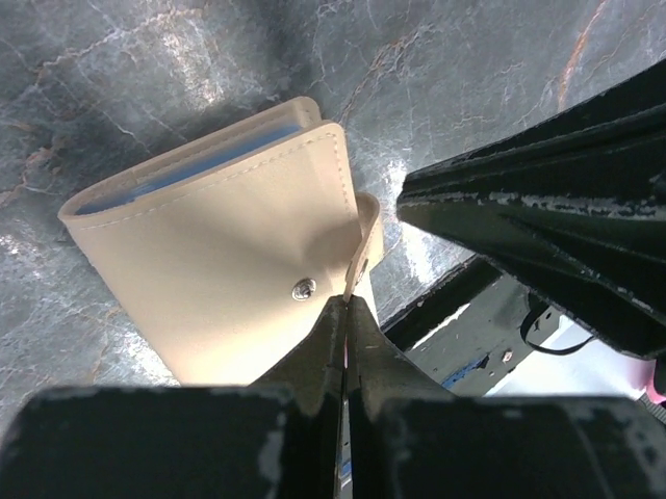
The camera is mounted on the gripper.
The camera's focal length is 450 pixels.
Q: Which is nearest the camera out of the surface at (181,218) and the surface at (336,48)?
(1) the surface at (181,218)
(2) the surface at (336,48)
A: (1) the surface at (181,218)
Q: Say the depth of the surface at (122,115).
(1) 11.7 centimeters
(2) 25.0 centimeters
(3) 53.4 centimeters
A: (1) 11.7 centimeters
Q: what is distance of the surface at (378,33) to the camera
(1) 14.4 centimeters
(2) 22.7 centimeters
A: (1) 14.4 centimeters
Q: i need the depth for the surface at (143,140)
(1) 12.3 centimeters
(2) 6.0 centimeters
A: (1) 12.3 centimeters
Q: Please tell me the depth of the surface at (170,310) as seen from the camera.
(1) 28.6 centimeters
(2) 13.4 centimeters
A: (2) 13.4 centimeters
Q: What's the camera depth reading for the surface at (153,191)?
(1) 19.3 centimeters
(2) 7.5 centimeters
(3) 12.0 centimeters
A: (3) 12.0 centimeters
